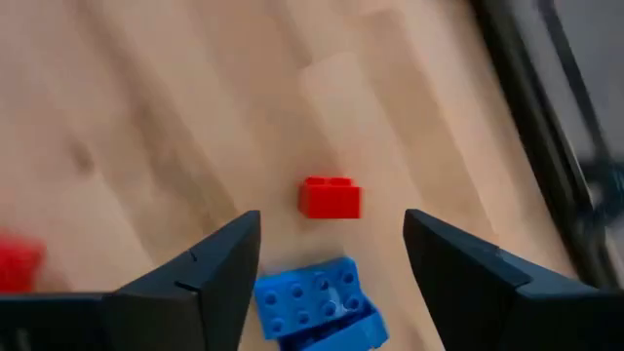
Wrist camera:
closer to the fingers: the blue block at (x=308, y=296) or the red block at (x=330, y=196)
The red block.

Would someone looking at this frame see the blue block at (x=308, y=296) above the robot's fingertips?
No.

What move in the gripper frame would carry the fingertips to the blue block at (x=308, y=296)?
1.2 cm to the left, 8.0 cm down, 5.7 cm forward.

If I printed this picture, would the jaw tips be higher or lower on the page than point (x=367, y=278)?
Higher.

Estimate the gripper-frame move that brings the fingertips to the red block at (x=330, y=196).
0.1 cm to the right, 2.1 cm down, 7.1 cm forward.

